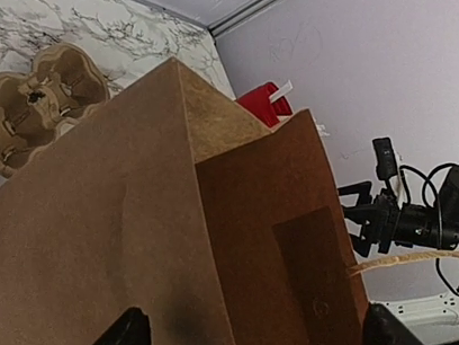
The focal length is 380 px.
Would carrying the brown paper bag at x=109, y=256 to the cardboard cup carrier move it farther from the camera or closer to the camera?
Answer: farther
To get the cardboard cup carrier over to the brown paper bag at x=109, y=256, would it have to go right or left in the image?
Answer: right
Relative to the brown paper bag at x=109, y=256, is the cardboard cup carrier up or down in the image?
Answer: up
